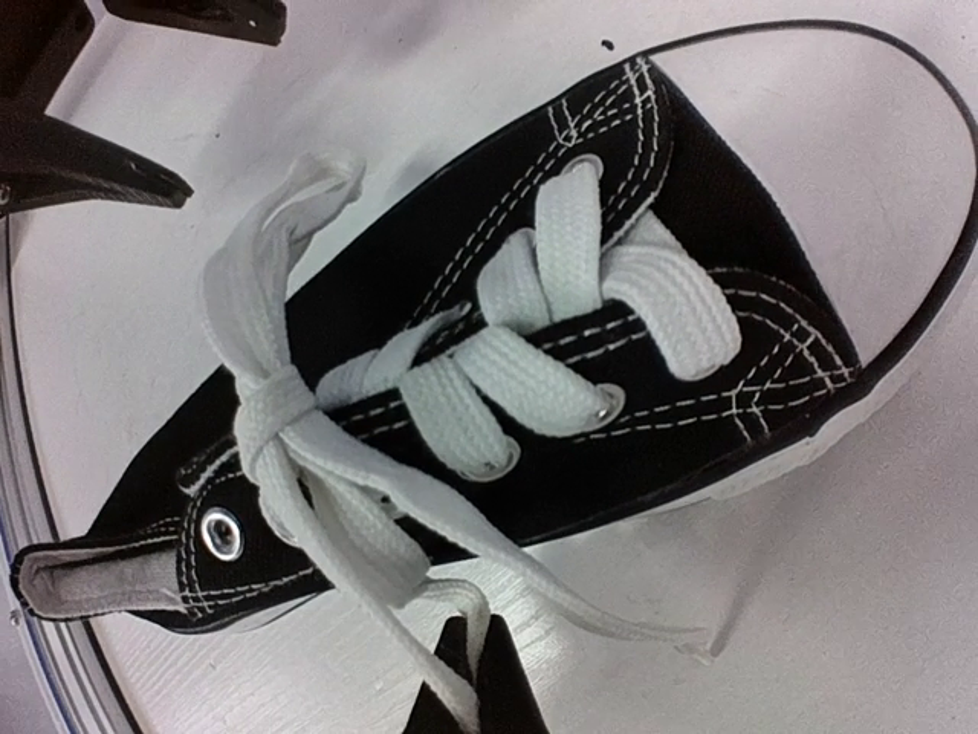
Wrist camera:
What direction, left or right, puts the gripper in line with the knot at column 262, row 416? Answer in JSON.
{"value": "left"}
